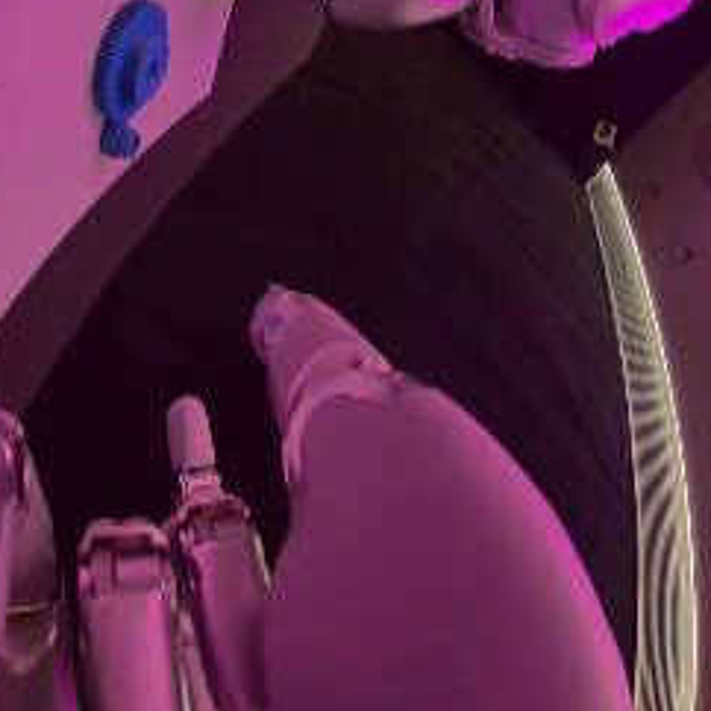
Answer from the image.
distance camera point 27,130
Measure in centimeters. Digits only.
14.4
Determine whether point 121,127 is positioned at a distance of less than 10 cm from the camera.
no
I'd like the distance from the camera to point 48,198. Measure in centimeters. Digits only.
18.3
